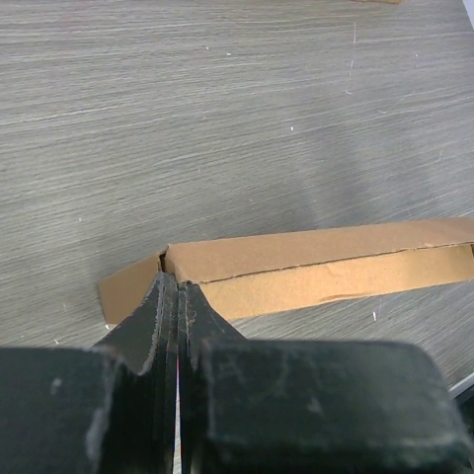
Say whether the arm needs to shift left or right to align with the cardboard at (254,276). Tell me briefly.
Right for the cardboard at (254,276).

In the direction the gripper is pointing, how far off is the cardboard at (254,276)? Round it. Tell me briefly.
It's 1 centimeter.

